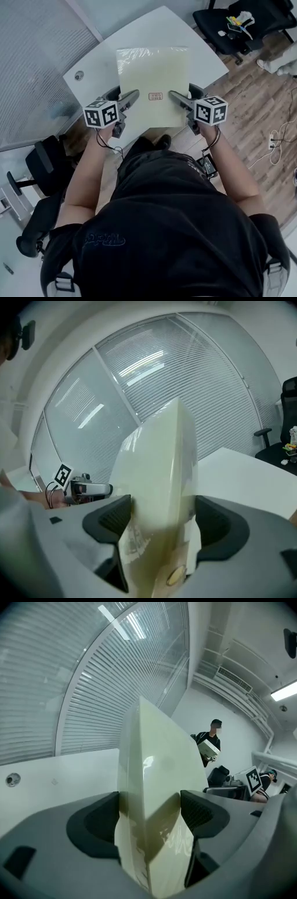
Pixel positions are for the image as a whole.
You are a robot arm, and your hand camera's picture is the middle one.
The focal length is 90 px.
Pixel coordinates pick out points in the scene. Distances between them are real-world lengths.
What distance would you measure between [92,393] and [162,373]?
0.606 m

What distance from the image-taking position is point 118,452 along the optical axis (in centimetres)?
70.5

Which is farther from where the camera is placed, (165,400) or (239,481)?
(165,400)

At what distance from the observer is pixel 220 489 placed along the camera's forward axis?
26.5 centimetres

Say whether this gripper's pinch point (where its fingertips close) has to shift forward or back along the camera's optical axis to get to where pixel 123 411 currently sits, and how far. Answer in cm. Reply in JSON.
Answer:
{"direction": "forward", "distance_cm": 53.6}

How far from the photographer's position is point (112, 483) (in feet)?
0.536

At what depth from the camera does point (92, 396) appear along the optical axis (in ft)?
2.147

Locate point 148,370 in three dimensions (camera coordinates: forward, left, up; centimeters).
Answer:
(55.8, 2.5, 62.3)

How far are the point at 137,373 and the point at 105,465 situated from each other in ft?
2.622

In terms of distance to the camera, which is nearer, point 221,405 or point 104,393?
point 221,405

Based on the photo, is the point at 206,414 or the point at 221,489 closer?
the point at 221,489

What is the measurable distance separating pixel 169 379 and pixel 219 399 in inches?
17.46

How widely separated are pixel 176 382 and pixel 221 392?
0.396 m

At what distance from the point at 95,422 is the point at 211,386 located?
100.6cm

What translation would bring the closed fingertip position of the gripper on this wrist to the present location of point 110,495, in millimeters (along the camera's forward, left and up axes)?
(81, 102, -52)

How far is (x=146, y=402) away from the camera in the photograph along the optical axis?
0.607 meters

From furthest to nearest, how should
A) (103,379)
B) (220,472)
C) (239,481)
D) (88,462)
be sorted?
1. (88,462)
2. (103,379)
3. (220,472)
4. (239,481)

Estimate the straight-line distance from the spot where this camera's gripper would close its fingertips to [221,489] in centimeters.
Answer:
34.0

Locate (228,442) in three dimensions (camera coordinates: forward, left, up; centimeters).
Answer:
(56.2, -67.5, 6.6)

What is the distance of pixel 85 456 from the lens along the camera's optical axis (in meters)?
0.762

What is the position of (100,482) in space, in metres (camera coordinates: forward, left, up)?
(0.789, 0.477, -0.312)

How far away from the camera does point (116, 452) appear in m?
0.707

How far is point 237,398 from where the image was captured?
0.471 m

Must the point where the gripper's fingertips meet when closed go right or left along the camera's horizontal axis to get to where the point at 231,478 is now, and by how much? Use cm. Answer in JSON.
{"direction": "right", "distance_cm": 34.6}

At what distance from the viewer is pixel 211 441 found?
1.928 feet

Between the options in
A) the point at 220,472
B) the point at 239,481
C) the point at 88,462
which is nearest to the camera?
the point at 239,481

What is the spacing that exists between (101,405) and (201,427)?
817 mm
